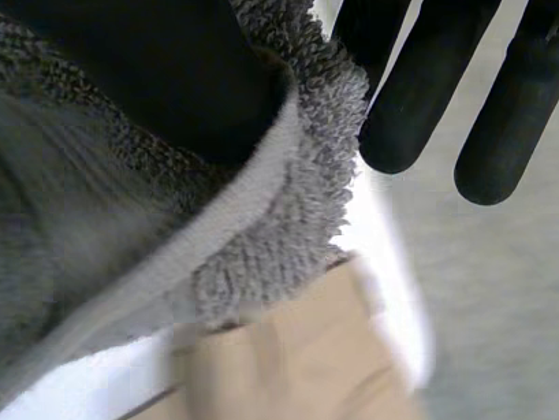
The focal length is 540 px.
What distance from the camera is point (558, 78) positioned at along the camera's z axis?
11.5cm

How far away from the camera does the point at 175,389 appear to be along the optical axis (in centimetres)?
31.5

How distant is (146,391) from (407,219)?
0.429 meters

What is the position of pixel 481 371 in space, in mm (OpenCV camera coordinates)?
(257, 205, 672)

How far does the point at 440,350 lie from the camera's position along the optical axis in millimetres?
692

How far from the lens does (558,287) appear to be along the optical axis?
59.4cm

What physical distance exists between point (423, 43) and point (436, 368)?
0.651 meters

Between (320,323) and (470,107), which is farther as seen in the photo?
(470,107)

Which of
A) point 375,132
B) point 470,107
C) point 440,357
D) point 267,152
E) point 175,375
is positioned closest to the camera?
point 267,152

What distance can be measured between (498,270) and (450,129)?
177mm

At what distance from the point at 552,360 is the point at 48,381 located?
0.566m

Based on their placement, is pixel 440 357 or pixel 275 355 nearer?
pixel 275 355

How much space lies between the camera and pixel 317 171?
3.94 inches

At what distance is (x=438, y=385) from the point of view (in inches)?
27.89

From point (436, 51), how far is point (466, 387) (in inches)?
25.86

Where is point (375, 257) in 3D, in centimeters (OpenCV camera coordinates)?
(10.9, 5.4, 60.9)

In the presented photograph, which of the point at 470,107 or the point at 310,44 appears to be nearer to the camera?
the point at 310,44

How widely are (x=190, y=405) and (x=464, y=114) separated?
44.5cm

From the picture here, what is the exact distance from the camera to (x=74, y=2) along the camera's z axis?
2.53 inches

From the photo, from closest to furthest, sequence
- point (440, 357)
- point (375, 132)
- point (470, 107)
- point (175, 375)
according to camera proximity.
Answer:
1. point (375, 132)
2. point (175, 375)
3. point (470, 107)
4. point (440, 357)

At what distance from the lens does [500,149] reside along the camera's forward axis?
0.389 ft

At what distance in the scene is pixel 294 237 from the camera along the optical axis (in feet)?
0.338

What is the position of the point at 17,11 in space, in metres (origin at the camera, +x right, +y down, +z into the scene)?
(-0.032, -0.024, 0.067)
